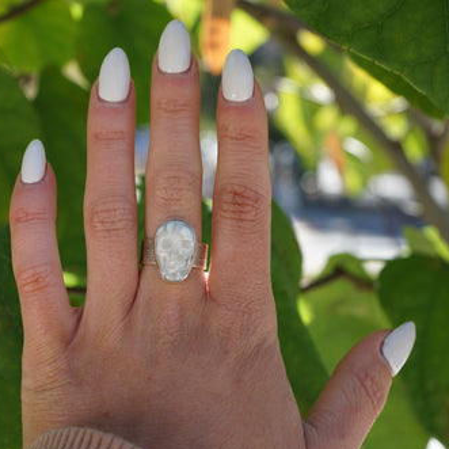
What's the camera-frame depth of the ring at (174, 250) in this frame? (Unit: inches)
Roughly 13.3 in.
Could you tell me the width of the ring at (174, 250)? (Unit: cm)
Approximately 2.1 cm.
